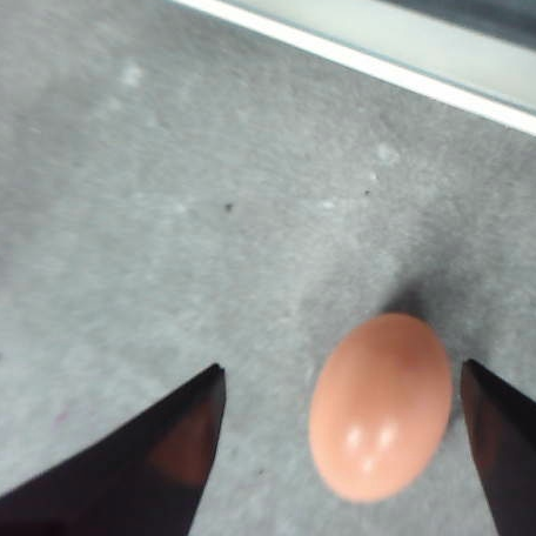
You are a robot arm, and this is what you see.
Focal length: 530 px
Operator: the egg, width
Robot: 42 millimetres.
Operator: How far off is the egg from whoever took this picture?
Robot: 154 millimetres.
